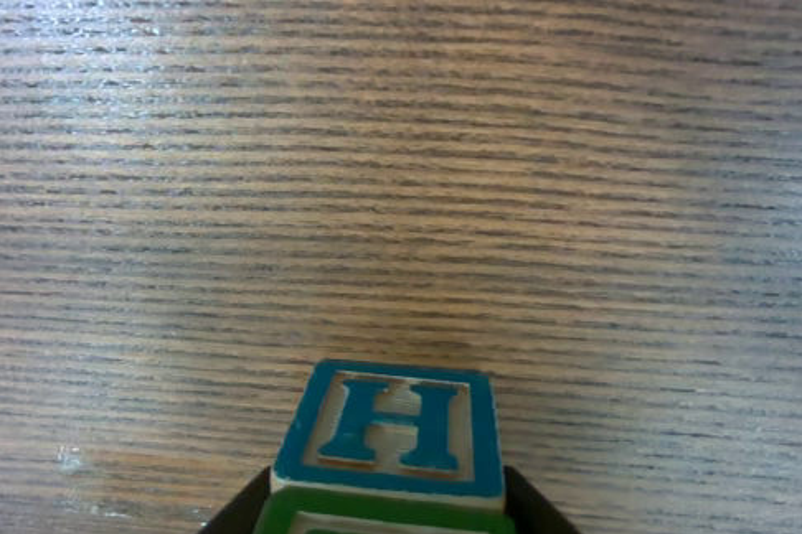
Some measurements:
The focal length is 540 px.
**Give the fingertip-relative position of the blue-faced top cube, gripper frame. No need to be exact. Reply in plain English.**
0 cm to the right, 2 cm up and 1 cm back in the hand's frame.

